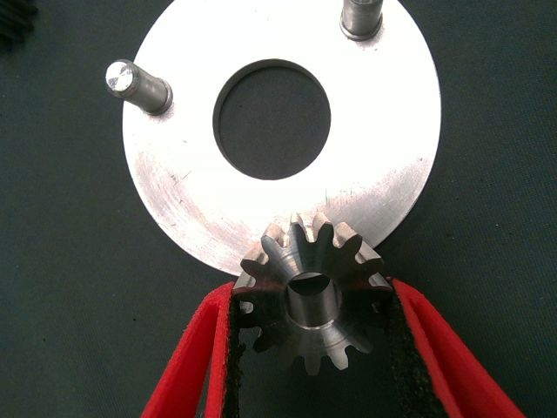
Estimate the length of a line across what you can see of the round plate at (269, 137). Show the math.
True size ≈ 13.0 cm
Endpoints: (124, 137), (438, 137)
Size in the image = 438 - 124 = 314 px
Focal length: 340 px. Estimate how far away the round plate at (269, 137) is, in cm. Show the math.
Distance from the camera = focal length * true size / size in the image = 340 * 13.0 / 314 = 14.1 cm
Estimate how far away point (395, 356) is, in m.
0.082
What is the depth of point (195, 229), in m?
0.144
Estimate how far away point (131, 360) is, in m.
0.157
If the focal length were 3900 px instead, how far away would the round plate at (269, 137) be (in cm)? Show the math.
Distance from the camera = focal length * true size / size in the image = 3900 * 13.0 / 314 = 161.5 cm
